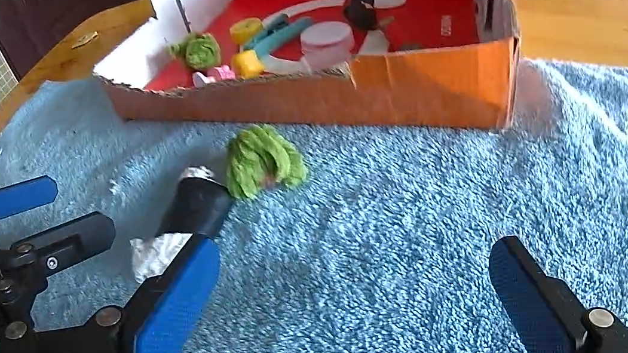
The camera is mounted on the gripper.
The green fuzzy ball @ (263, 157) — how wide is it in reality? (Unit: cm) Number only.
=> 3.5
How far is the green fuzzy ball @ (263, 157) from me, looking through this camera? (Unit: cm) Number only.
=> 16.8
